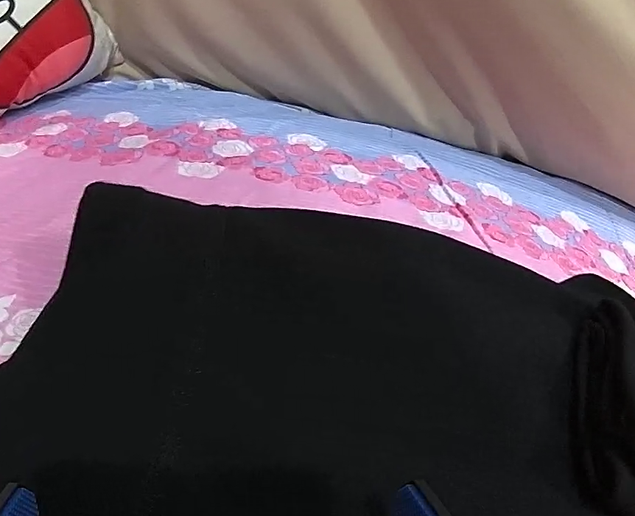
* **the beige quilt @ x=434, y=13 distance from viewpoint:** 41.4 centimetres.
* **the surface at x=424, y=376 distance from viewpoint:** 18.6 centimetres.
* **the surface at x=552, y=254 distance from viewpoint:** 38.3 centimetres.
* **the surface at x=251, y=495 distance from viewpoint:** 13.2 centimetres.
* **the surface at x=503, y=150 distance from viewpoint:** 52.5 centimetres.
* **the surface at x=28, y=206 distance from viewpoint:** 29.2 centimetres.
